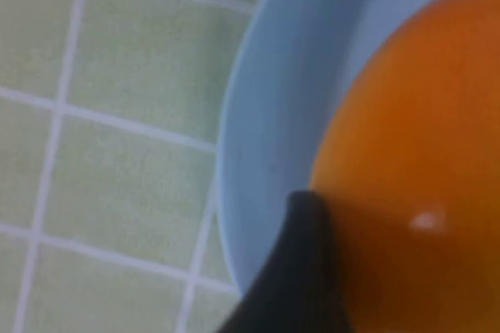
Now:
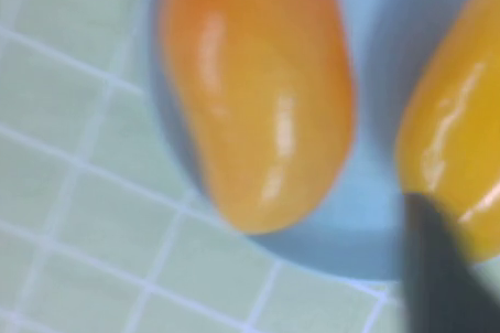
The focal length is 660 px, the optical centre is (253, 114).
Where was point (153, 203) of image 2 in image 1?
out of view
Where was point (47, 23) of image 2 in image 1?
[91, 216]
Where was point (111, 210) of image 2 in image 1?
out of view
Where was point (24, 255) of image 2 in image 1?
out of view
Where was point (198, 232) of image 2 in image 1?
out of view
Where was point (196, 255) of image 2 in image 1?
out of view
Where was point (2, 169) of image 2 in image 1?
out of view
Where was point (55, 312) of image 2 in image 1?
out of view
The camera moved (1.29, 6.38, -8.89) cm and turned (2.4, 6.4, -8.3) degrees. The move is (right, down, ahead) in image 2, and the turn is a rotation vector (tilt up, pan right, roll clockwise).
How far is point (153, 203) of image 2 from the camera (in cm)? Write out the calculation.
Same point in image 1: out of view, so can't triangulate
Depth by eye ≈ 28.3 cm
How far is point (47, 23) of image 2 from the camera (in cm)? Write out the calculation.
Same point in image 1: (91, 216)
Lens distortion: small
Corrected for the turn = (91, 216) rotated by (-2.4, -6.4, 8.3) degrees = (-7, 218)
Disparity in y = 218 - 23 = 195 px
Pixels from centre = 218 - 114 = 104 px
Depth = (focal length × move down - pixels from centre × move ahead) / disparity = (660 × 6.38 - 104 × (-8.89)) / 195 = (4210.8 - (-924.56)) / 195 = 5135.36 / 195 = 26.3 cm
